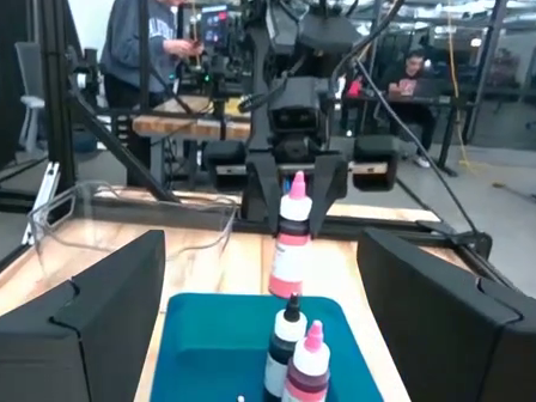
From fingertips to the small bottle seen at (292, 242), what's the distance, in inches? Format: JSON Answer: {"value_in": 9.3}
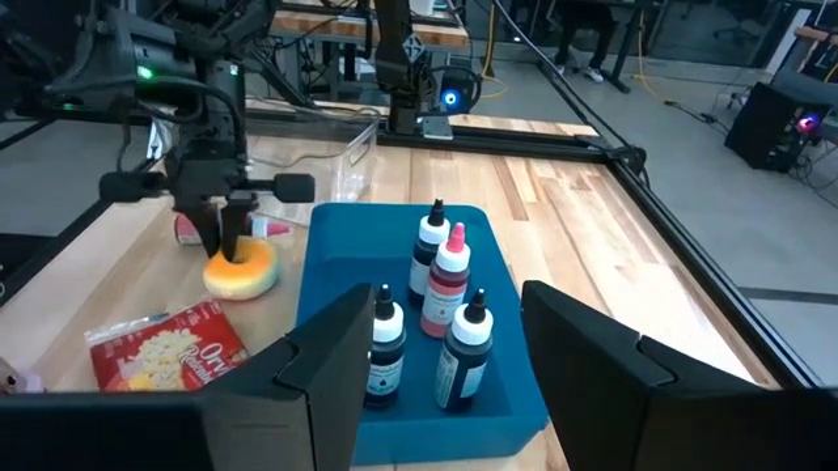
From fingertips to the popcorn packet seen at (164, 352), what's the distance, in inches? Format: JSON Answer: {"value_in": 12.9}
